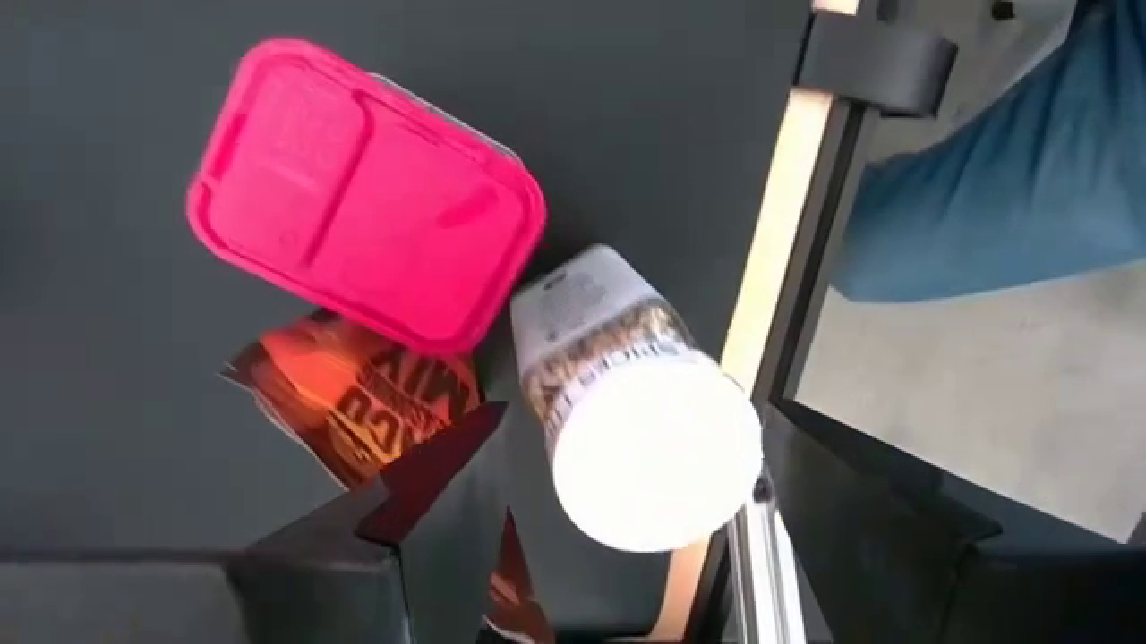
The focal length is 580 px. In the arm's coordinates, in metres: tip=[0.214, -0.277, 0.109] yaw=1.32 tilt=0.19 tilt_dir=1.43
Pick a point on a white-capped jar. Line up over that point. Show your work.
White-capped jar: pixel (650, 421)
Where the gripper would land: (622, 414)
Gap right in the picture ~ 0.006 m
Gap up in the picture ~ -0.002 m
Picture right, in the arm's axes = (cos(yaw), sin(yaw)) = (cos(1.32), sin(1.32)) = (0.248, 0.969)
Picture up, in the arm's axes = (-sin(yaw), cos(yaw)) = (-0.969, 0.248)
Move = gap right * picture right + gap up * picture up = 0.006 * (0.248, 0.969) + (-0.002) * (-0.969, 0.248) = (0.003, 0.005) m
Goal = tip + move = (0.214, -0.277) + (0.003, 0.005) = (0.217, -0.272) m
Length of the move = sqrt(0.003**2 + 0.005**2) = 0.006 m
Already lined up (within 0.02 m)? 0.006 < 0.02, so yes
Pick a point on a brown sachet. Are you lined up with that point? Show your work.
Brown sachet: pixel (360, 396)
Where the gripper would land: (622, 414)
Gap right in the picture ~ -0.055 m
Gap up in the picture ~ -0.004 m
Picture right, in the arm's axes = (cos(yaw), sin(yaw)) = (cos(1.32), sin(1.32)) = (0.248, 0.969)
Picture up, in the arm's axes = (-sin(yaw), cos(yaw)) = (-0.969, 0.248)
Move = gap right * picture right + gap up * picture up = -0.055 * (0.248, 0.969) + (-0.004) * (-0.969, 0.248) = (-0.010, -0.054) m
Goal = tip + move = (0.214, -0.277) + (-0.010, -0.054) = (0.204, -0.331) m
Length of the move = sqrt((-0.010)**2 + (-0.054)**2) = 0.055 m
Lined up (within 0.02 m)? 0.055 >= 0.02, so no
